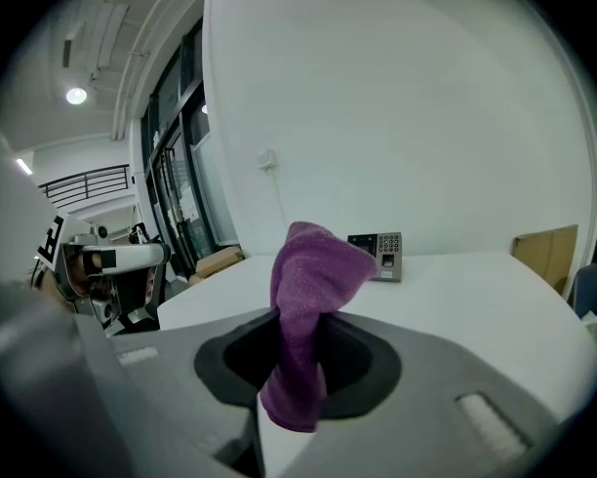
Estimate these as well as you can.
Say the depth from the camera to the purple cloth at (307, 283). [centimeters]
9.4 cm
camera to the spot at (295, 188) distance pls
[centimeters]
67.8 cm
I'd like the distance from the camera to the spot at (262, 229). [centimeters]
83.7 cm
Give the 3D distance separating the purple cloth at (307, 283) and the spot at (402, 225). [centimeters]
59.9 cm
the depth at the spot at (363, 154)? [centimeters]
50.5 cm
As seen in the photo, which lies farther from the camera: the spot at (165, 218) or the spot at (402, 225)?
The spot at (165, 218)
